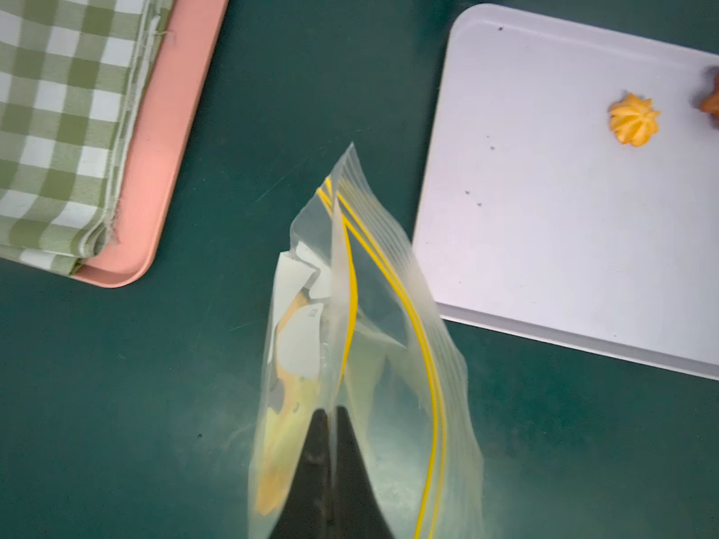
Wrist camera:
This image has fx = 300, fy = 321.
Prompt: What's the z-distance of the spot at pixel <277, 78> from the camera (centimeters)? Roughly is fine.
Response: 27 cm.

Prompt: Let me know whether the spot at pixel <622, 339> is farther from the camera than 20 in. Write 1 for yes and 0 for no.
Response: 0

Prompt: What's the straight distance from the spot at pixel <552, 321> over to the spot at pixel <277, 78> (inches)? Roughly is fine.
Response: 13 in.

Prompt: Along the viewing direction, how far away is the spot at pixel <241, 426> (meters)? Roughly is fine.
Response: 0.25 m.

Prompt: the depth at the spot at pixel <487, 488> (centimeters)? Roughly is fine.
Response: 28 cm.

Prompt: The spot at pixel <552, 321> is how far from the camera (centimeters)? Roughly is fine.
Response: 29 cm.

